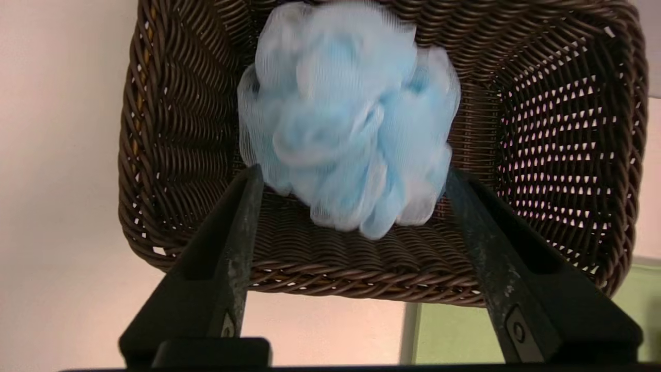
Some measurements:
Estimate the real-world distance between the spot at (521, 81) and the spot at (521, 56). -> Straight line: 0.9 in.
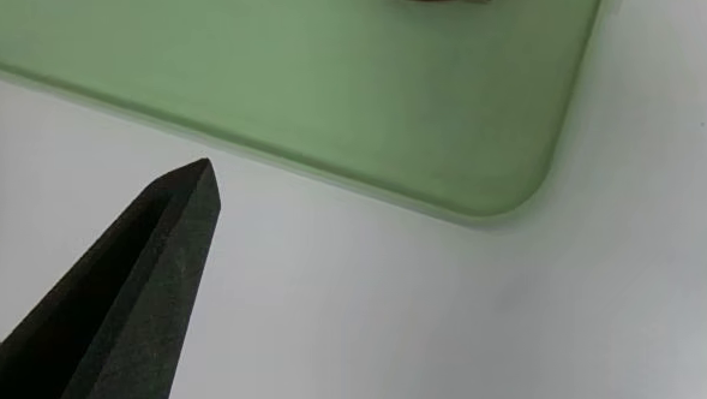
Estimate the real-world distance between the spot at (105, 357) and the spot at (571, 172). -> Straight line: 11.6 in.
